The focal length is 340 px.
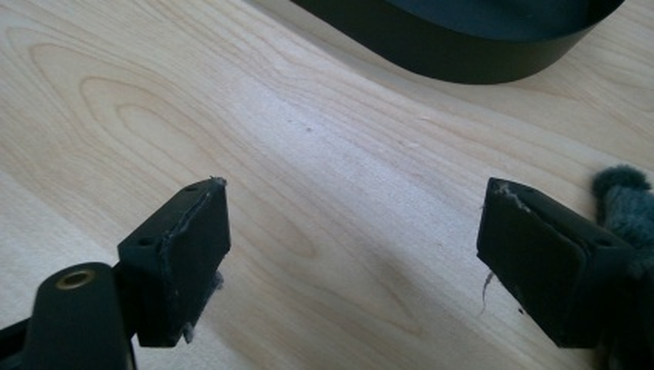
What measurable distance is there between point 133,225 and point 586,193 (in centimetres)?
18.8

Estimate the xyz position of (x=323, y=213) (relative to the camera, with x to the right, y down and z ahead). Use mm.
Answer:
(-1, 11, 133)

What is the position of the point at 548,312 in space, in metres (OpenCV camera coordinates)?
(0.047, 0.027, 0.071)

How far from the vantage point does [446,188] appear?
140 mm

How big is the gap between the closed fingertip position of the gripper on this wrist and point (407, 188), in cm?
3.7

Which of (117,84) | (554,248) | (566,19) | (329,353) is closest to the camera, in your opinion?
(554,248)

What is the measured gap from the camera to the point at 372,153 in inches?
5.62

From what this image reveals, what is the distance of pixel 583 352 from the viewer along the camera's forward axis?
4.41 inches

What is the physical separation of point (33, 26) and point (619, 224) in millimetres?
257

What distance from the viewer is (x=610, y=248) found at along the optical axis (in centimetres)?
6.1

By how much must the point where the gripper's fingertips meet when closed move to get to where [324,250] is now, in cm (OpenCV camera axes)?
(-0.9, 1.9, 1.6)

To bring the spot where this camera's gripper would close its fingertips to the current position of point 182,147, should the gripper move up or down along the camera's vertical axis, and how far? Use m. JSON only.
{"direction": "up", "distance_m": 0.022}

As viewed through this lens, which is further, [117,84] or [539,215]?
[117,84]

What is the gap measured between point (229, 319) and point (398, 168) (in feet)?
0.29

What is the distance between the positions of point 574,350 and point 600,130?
0.10 meters

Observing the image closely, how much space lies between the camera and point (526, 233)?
0.252ft

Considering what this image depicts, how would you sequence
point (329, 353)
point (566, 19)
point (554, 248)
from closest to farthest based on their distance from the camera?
point (554, 248) < point (329, 353) < point (566, 19)

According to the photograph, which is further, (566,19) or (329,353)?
(566,19)

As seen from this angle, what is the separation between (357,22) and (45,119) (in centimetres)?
13.8

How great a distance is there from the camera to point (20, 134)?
0.13m

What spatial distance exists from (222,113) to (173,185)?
3.7cm

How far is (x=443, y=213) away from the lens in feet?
0.45

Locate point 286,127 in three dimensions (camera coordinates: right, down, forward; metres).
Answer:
(-0.017, -0.025, 0.143)

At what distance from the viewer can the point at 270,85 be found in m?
0.15

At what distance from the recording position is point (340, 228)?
131 millimetres

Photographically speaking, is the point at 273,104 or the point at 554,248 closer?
the point at 554,248

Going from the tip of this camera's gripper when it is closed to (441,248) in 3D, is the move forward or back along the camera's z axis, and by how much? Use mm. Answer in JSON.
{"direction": "forward", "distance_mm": 20}
